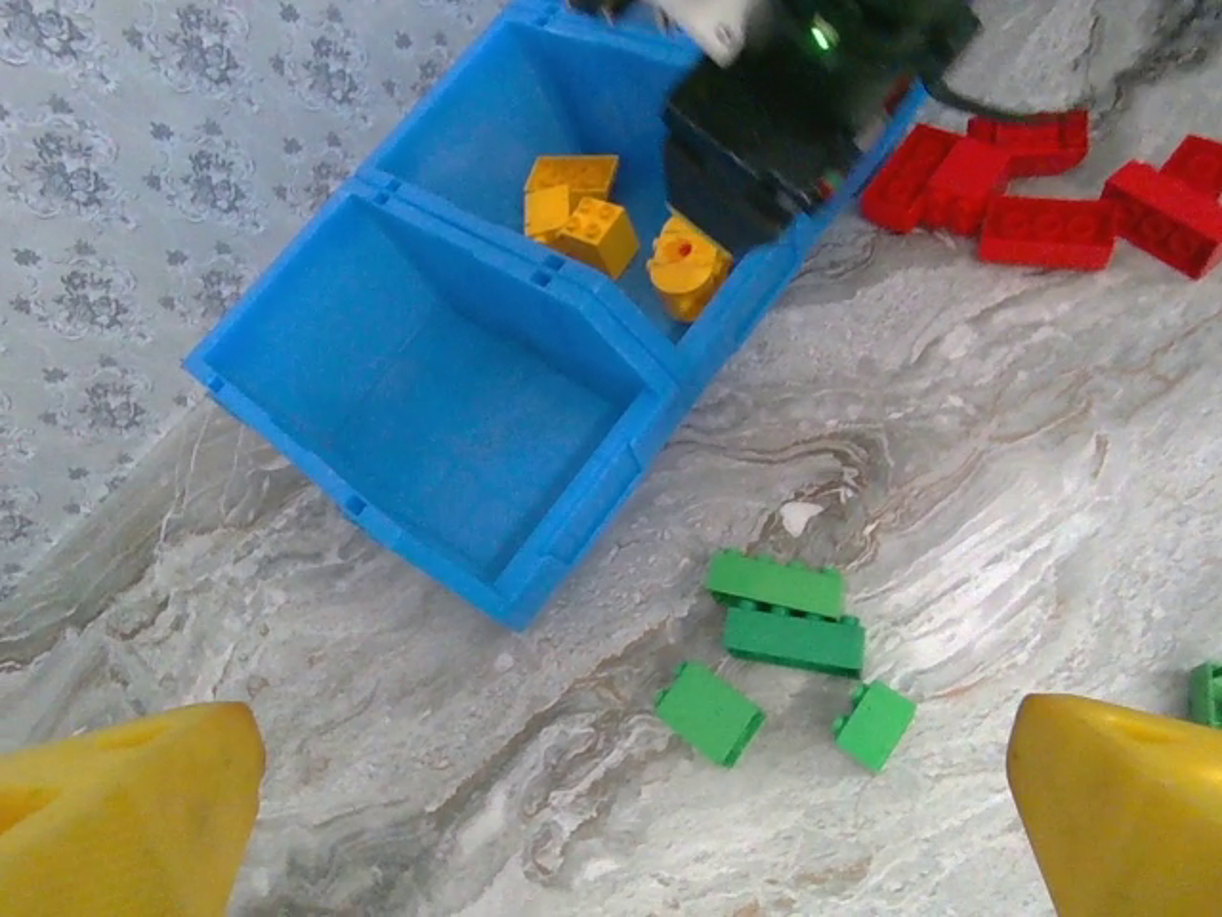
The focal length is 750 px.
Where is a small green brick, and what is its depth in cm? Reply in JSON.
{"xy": [795, 587], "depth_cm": 35.3}
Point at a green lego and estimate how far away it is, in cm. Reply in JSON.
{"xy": [701, 705], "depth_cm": 34.4}
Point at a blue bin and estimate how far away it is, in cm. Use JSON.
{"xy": [478, 392], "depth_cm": 49.7}
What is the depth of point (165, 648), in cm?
49.2
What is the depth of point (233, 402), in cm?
40.8
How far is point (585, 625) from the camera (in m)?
0.411
